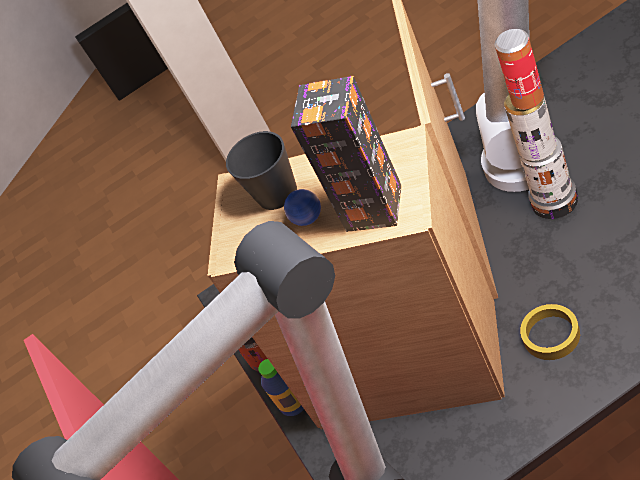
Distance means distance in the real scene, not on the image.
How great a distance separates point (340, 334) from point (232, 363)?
1514 mm

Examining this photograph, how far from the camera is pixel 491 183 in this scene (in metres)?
1.969

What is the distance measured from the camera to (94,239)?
356.9 centimetres

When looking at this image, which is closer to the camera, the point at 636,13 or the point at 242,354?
the point at 242,354

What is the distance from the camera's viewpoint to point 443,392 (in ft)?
5.497

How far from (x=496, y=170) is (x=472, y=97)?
1452 mm

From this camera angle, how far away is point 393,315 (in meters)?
1.513

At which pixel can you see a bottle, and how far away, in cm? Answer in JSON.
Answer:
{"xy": [278, 390], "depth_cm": 174.9}

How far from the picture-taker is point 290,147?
351.0cm

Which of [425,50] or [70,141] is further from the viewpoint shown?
[70,141]

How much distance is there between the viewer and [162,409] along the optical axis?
49.00 inches

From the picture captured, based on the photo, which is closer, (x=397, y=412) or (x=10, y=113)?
(x=397, y=412)

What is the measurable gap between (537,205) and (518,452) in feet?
1.538

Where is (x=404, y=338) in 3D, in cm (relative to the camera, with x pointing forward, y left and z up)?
(155.8, -12.6, -14.7)

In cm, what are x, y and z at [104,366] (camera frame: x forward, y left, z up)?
(319.1, 66.0, -38.8)

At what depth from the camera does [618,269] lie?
1.764m

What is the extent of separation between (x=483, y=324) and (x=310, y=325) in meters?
0.456

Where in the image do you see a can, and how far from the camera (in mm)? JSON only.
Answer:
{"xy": [548, 176], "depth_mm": 1798}

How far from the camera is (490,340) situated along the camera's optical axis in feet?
5.471
